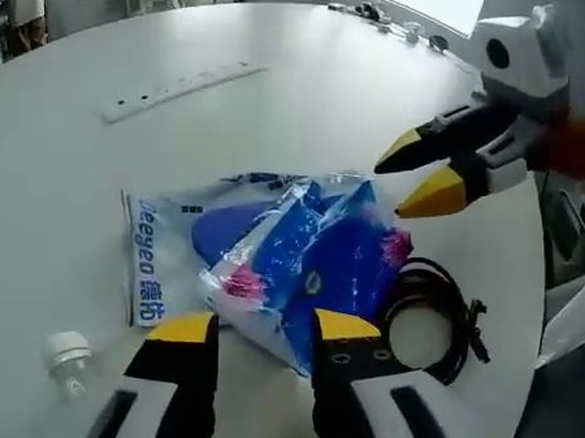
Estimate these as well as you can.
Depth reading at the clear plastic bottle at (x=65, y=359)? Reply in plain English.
Seen from the camera, the clear plastic bottle at (x=65, y=359) lies at a depth of 9.4 cm.

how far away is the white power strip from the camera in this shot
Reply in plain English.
The white power strip has a depth from the camera of 30.8 cm.

